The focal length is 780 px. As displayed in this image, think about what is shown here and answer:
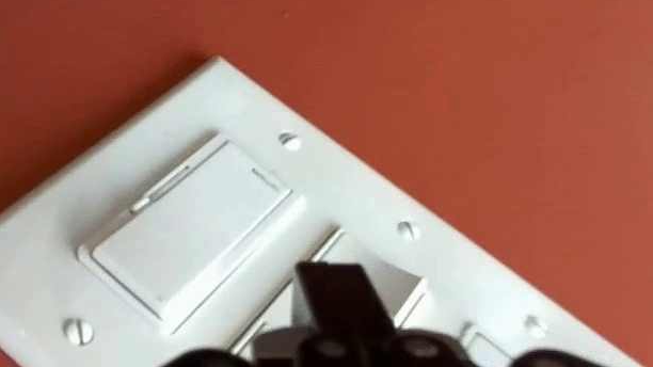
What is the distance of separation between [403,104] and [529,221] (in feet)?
0.187

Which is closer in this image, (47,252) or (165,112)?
(47,252)

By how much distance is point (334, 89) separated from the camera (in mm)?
274

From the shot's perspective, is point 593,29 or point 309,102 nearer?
point 309,102

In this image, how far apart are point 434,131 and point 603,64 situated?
9.4 cm

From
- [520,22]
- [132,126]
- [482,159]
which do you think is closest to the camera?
[132,126]

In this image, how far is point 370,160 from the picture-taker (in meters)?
0.260

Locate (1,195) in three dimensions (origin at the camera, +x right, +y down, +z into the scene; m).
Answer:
(-0.087, 0.003, 0.201)

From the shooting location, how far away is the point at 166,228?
0.206m

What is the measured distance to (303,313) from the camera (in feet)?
0.500

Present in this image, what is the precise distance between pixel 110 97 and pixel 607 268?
16.6cm

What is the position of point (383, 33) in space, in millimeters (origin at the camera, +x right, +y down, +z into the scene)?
(20, -55, 299)

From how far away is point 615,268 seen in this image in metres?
0.269

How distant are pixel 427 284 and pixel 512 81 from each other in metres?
0.107

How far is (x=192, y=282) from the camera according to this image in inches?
7.84

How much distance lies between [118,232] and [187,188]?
1.05 inches

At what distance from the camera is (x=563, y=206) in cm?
27.8

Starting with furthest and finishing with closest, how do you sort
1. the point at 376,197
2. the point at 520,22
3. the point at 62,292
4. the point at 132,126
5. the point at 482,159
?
1. the point at 520,22
2. the point at 482,159
3. the point at 376,197
4. the point at 132,126
5. the point at 62,292

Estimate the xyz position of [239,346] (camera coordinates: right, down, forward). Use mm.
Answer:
(-22, 41, 193)

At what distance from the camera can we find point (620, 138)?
1.017 feet

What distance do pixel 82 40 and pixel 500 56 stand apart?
15.8 cm

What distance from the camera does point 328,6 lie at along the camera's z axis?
0.975 feet

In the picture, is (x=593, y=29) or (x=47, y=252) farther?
(x=593, y=29)
